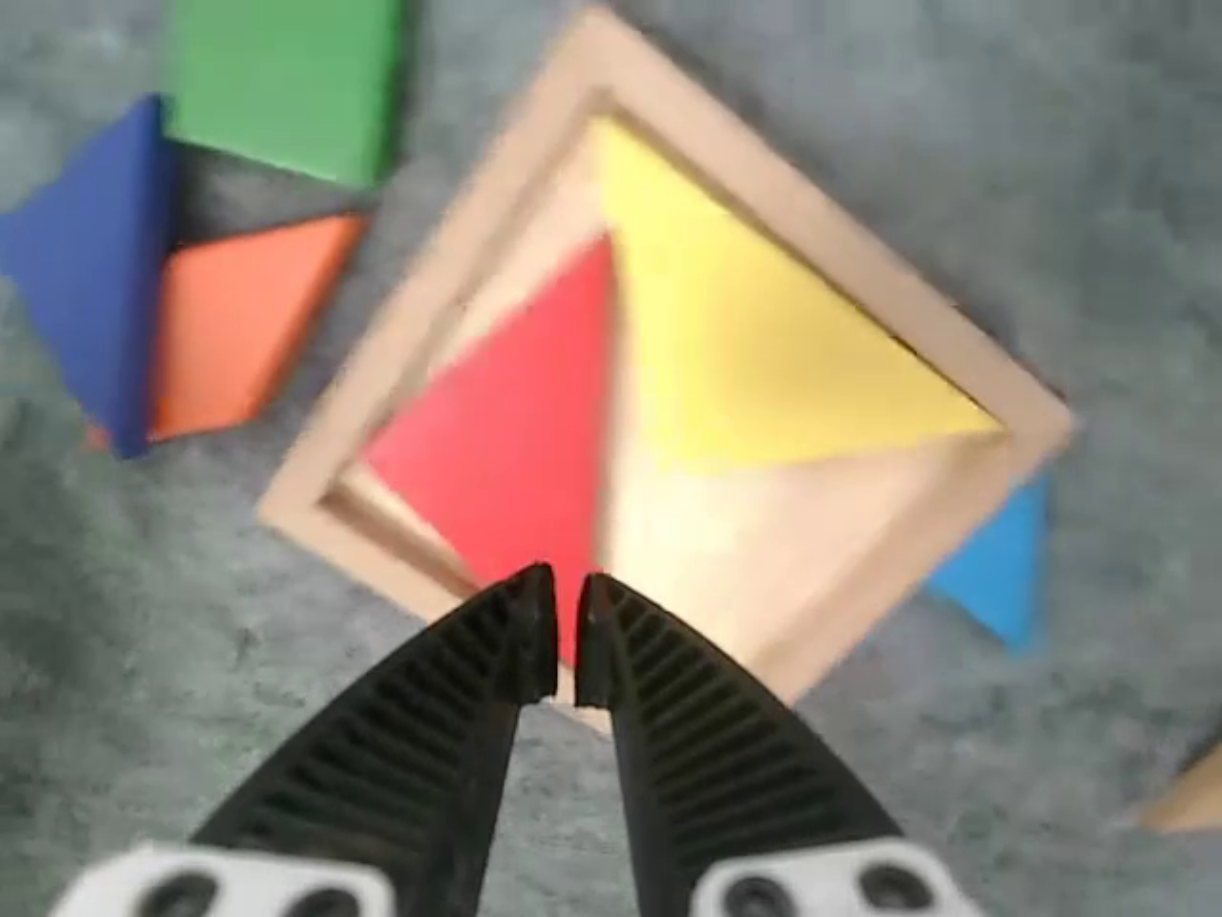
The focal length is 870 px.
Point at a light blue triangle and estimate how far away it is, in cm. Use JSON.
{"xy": [1001, 554], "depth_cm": 18.9}
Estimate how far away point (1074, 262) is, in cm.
17.2
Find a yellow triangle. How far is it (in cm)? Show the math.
Position in the image: (743, 335)
Opposite edges: (658, 447), (804, 266)
Span in pixels = √((804 − 658)² + (447 − 266)²) = 233 px
Physical span ≈ 4.7 cm
Distance from the camera = focal length × physical span / span in pixels = 870 × 4.7 / 233 = 17.5 cm
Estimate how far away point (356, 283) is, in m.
0.177
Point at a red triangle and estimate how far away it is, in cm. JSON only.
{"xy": [503, 434], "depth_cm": 18.2}
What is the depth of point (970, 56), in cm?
15.9
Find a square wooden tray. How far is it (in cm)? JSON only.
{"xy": [438, 327], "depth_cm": 17.1}
